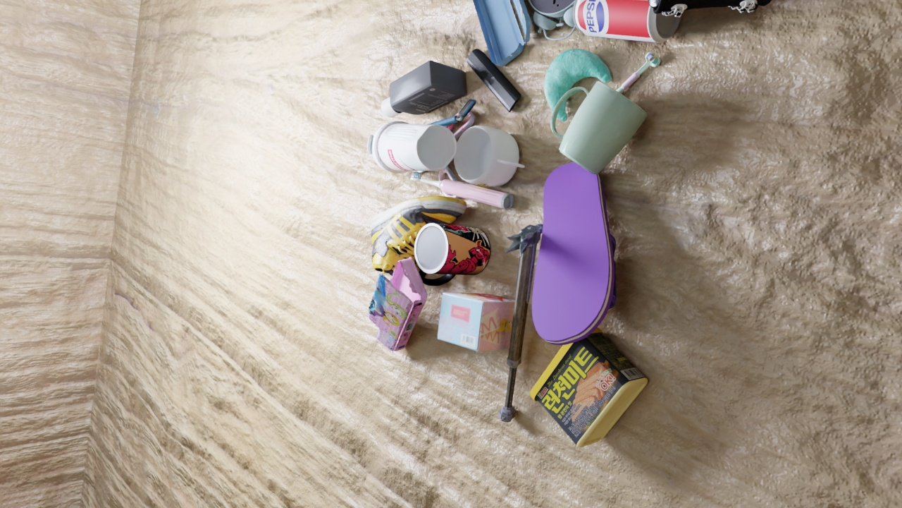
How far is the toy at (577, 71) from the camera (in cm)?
95.4
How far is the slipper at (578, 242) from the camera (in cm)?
90.6
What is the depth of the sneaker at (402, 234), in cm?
115.2
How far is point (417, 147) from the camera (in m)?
1.067
